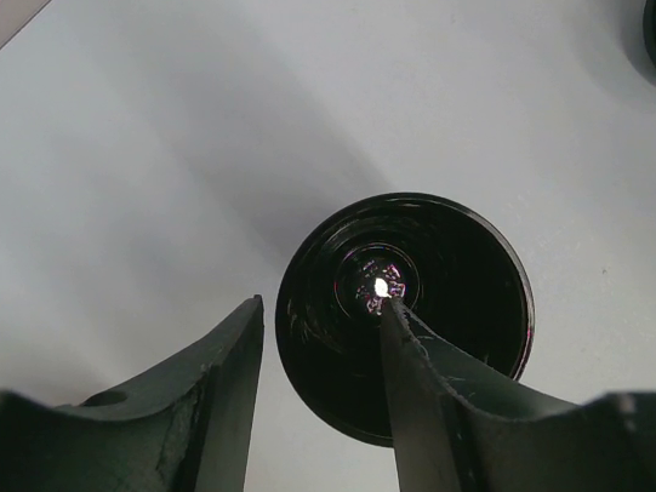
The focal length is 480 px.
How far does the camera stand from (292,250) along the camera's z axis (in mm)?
308

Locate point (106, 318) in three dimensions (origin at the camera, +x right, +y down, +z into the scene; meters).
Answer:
(-0.148, 0.048, 0.313)

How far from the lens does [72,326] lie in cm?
31.4

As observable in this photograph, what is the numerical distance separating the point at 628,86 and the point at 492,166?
98 millimetres

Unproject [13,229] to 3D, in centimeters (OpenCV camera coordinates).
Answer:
(-20.9, -1.1, 31.1)

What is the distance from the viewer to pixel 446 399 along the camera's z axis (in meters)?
0.07

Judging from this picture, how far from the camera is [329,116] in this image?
30.2 cm

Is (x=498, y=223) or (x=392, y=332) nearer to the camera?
(x=392, y=332)

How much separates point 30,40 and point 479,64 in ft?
0.94

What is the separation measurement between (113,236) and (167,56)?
12.2cm

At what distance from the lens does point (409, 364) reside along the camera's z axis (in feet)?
0.32

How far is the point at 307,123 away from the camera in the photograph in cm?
30.2

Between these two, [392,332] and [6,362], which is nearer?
[392,332]

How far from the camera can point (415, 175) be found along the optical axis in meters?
0.30

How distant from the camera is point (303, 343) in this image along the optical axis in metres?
0.19

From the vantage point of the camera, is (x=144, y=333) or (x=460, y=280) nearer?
(x=460, y=280)

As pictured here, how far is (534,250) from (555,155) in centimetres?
6.1

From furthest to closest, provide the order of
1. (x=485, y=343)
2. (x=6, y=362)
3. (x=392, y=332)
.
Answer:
1. (x=6, y=362)
2. (x=485, y=343)
3. (x=392, y=332)

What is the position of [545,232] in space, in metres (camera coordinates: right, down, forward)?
(0.139, -0.009, 0.304)

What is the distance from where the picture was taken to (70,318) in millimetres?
314

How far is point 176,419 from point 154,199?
0.878ft

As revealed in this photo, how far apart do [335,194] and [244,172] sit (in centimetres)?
6.0

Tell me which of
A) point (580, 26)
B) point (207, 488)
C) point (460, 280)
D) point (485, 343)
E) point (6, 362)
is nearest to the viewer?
point (207, 488)
